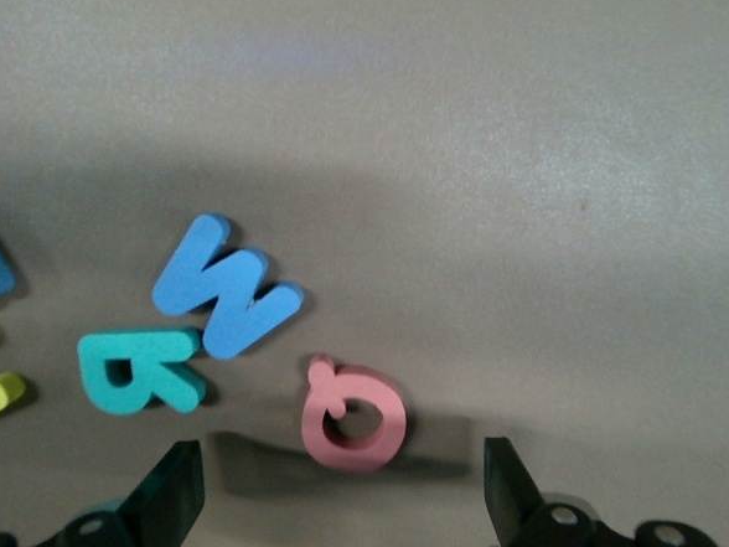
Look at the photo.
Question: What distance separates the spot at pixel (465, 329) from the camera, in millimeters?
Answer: I'd say 150 mm.

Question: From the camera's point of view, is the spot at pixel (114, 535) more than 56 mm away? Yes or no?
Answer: Yes.

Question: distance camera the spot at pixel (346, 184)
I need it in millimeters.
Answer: About 142 mm.

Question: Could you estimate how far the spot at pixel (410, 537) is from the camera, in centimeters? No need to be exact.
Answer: The camera is 16 cm from the spot at pixel (410, 537).

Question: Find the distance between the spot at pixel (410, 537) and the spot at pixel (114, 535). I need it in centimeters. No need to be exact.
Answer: Straight line: 10 cm.

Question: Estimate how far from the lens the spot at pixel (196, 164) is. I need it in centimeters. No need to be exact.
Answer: Estimated at 14 cm.

